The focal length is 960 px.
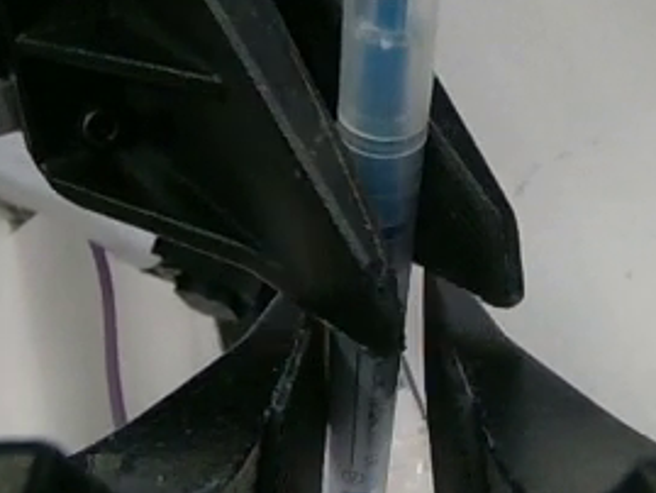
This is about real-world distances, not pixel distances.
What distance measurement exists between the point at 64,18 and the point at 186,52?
29 mm

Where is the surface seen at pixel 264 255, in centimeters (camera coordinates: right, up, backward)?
(-0.8, -0.1, -13.1)

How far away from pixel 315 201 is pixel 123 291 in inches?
27.23

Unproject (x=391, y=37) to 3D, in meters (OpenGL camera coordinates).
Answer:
(0.007, 0.022, -0.101)

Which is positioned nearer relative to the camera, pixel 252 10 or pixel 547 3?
pixel 252 10

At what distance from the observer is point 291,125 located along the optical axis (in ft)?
0.370

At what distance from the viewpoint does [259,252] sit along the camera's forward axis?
0.131 m

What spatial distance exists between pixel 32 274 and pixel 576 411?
822mm

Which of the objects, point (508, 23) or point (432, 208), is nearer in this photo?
point (432, 208)

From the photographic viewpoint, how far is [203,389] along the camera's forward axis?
9.7 centimetres

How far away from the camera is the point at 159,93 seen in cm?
13.9

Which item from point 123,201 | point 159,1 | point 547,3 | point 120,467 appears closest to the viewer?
point 120,467

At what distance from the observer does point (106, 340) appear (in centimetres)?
77.0

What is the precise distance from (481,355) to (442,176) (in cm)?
2.4

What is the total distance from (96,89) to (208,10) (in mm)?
43

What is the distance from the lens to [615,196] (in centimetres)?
56.6

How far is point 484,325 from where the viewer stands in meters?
0.110

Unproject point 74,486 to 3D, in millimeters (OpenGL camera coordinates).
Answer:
(-10, -9, -39)

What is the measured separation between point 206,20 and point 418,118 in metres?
0.028

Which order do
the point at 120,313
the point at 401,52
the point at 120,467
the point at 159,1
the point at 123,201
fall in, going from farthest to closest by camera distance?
the point at 120,313, the point at 123,201, the point at 159,1, the point at 401,52, the point at 120,467

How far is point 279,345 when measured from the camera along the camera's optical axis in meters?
0.109

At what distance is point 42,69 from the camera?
0.147m

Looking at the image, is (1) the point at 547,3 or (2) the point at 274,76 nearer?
(2) the point at 274,76
